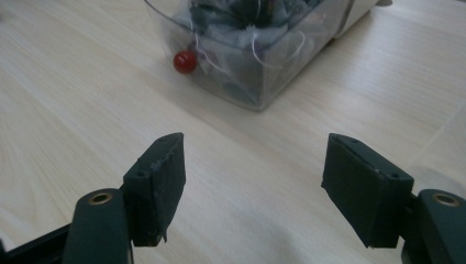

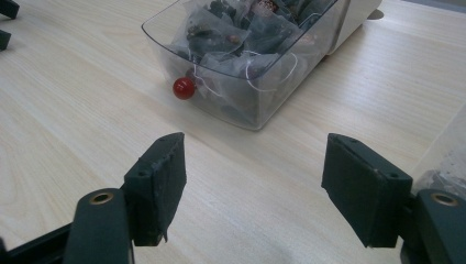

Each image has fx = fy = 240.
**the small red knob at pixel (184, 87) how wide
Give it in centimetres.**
1.7 cm

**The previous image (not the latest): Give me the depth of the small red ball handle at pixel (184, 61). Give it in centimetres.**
17.4 cm

